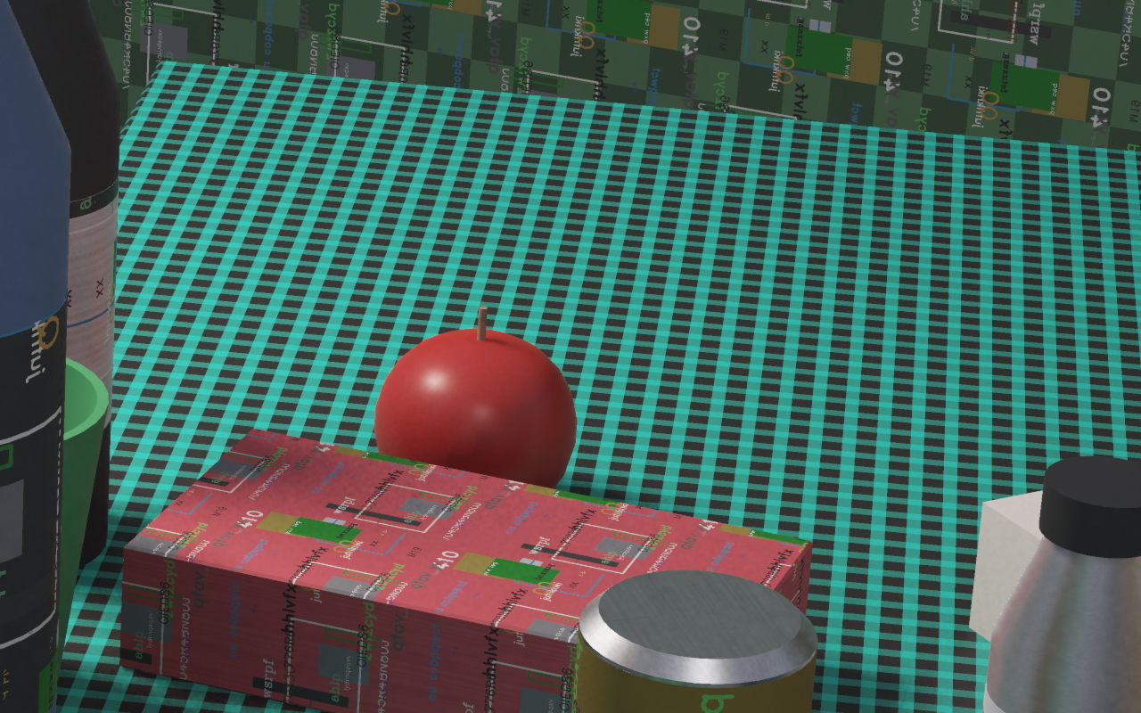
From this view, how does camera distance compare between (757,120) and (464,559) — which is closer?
(464,559)

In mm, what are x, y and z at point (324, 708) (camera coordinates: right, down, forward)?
(-67, 96, 1234)

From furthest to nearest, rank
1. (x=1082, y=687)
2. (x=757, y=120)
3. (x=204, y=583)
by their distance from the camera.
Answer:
(x=757, y=120) → (x=204, y=583) → (x=1082, y=687)

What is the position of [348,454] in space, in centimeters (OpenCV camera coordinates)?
(-6.4, 2.8, 130.4)

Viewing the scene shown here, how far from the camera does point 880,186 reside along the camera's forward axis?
165.4 cm

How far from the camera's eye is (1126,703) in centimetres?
106.5

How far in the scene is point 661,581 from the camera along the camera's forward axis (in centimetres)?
101.2

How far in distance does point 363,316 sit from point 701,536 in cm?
26.5

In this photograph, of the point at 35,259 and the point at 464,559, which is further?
the point at 464,559

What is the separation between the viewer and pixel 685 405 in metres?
1.451

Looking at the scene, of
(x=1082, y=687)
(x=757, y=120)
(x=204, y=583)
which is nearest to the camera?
(x=1082, y=687)

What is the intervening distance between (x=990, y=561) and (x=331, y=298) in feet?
1.007

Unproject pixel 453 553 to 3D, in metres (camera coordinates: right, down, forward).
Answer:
(-0.032, 0.055, 1.246)

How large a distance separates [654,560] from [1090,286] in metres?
0.368

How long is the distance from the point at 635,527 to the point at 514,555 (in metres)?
0.041

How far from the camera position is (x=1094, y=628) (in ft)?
3.483

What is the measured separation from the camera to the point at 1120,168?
1691mm

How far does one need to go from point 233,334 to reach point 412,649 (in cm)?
28.4

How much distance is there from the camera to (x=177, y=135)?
5.424 feet

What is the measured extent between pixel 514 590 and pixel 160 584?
0.320 ft

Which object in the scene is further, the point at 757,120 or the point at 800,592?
the point at 757,120

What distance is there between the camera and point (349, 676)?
4.028 ft

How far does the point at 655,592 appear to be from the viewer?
1.007m
